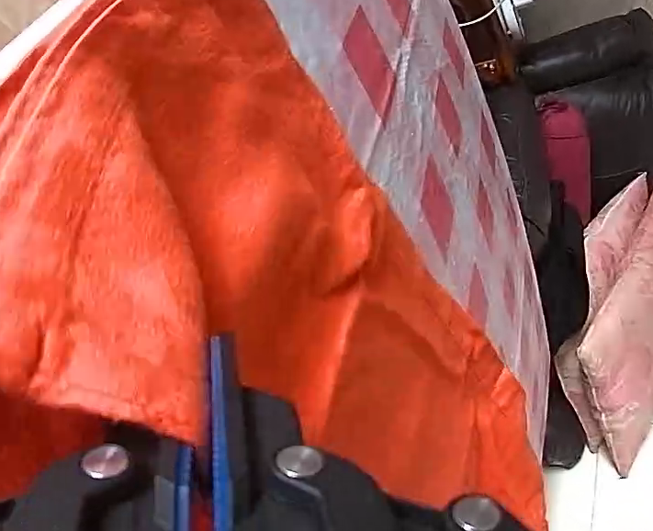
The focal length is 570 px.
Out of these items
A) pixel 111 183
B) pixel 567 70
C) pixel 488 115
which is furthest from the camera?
pixel 567 70

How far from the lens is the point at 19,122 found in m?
0.114

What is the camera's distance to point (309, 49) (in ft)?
0.815

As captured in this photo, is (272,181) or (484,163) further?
(484,163)

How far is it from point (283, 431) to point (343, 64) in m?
0.227

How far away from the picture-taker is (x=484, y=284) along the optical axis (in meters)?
0.494

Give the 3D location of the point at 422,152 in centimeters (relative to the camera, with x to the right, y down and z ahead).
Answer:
(6.6, -7.4, 37.3)

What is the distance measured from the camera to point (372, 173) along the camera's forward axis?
0.294m

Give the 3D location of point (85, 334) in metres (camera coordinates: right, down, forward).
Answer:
(-0.045, 0.014, 0.099)

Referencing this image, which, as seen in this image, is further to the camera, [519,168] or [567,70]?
[567,70]

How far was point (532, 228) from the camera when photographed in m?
0.977

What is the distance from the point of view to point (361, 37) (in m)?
0.309

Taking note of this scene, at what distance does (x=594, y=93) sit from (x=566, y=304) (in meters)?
0.587

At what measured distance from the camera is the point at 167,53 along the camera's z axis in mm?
163

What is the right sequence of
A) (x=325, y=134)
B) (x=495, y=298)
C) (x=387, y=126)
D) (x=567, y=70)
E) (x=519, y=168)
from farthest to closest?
(x=567, y=70)
(x=519, y=168)
(x=495, y=298)
(x=387, y=126)
(x=325, y=134)

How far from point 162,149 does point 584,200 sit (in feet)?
4.363

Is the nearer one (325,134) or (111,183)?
(111,183)

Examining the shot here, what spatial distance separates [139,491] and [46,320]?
3.9 cm

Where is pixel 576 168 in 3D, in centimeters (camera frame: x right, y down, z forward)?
(60.0, -21.1, 123.3)

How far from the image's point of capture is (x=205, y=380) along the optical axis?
0.106 meters

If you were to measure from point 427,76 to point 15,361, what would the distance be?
391mm

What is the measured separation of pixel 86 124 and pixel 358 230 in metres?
0.132

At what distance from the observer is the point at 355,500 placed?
0.251 ft
